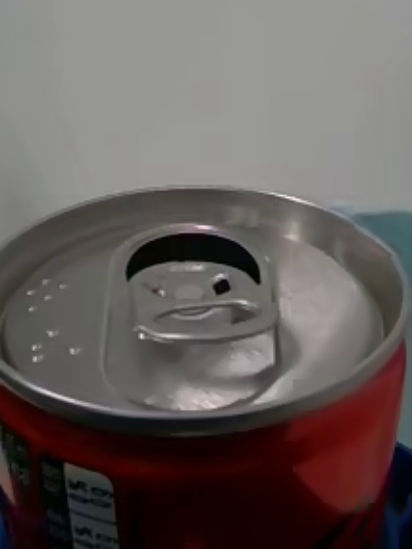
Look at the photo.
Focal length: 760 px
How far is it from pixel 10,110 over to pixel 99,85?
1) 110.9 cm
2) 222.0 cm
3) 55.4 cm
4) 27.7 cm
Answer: 4) 27.7 cm
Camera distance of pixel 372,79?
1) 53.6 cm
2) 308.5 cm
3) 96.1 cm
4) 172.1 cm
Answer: 1) 53.6 cm
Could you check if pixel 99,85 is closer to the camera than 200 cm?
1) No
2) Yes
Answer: 2) Yes
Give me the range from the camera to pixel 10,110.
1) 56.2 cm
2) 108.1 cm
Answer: 2) 108.1 cm
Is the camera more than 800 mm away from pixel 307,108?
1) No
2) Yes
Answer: 1) No
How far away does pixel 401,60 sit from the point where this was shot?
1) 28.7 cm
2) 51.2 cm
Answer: 2) 51.2 cm
